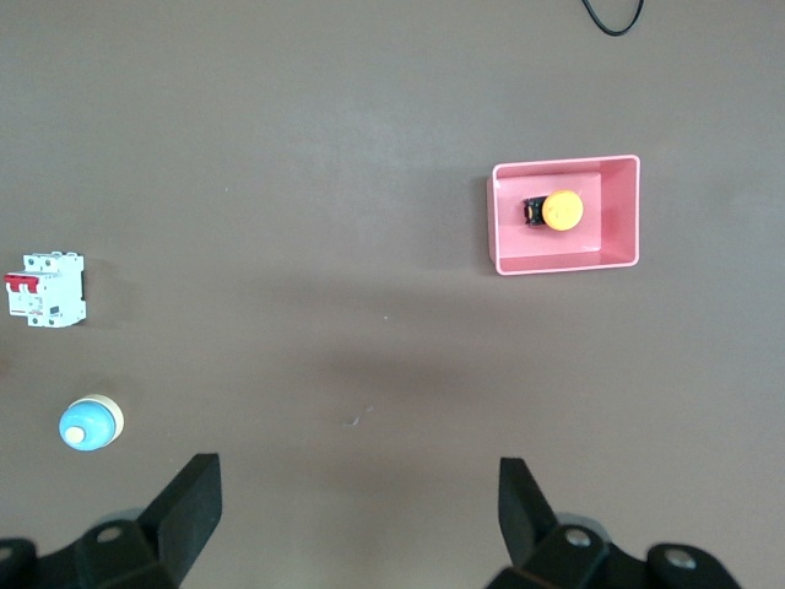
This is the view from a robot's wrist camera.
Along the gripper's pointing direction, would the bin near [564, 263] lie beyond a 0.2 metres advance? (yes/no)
yes

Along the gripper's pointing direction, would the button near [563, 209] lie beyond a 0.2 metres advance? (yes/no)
yes

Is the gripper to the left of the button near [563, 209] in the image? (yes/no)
yes

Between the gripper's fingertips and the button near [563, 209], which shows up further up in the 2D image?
the button near [563, 209]

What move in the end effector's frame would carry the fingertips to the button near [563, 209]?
0.175 metres to the right / 0.109 metres up / 0.303 metres forward

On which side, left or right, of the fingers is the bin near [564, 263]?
right

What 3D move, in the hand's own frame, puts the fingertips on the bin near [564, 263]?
0.194 metres to the right / 0.055 metres up / 0.347 metres forward

